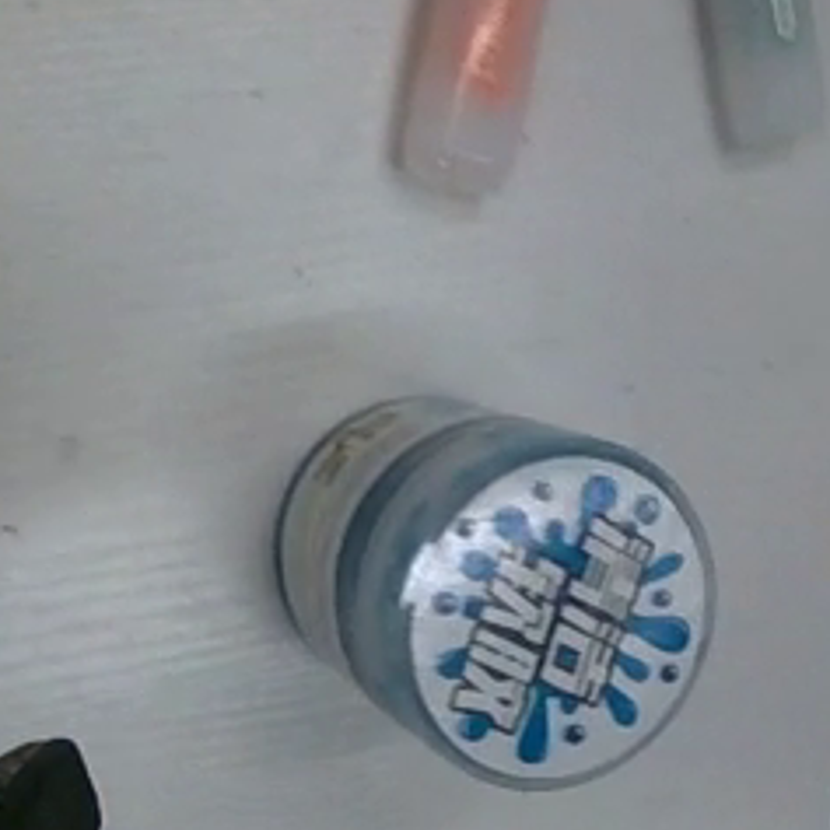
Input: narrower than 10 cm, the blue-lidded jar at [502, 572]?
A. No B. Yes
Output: B. Yes
